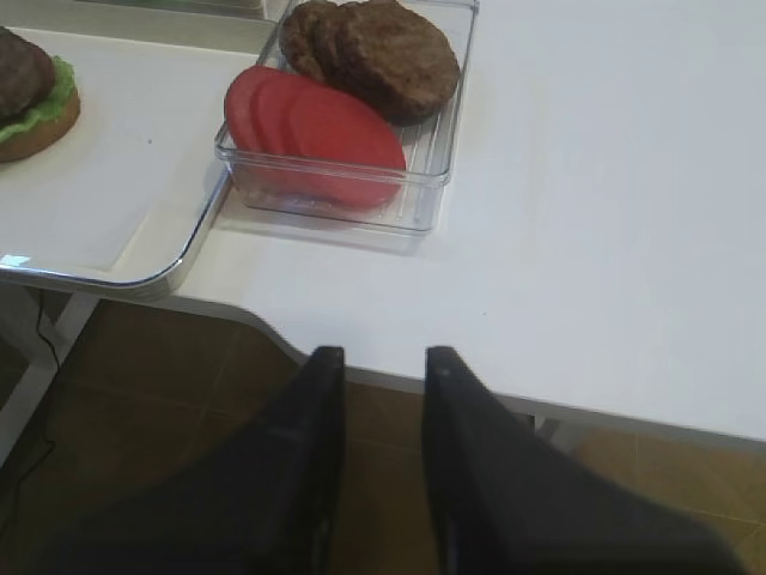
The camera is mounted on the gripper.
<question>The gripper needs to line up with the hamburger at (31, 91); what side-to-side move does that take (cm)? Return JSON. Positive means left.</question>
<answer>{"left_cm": 22.3}</answer>
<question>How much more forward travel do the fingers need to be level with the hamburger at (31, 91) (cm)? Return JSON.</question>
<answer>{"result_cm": 28.7}</answer>
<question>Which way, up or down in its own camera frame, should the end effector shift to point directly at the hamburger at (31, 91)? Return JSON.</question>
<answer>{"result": "up"}</answer>
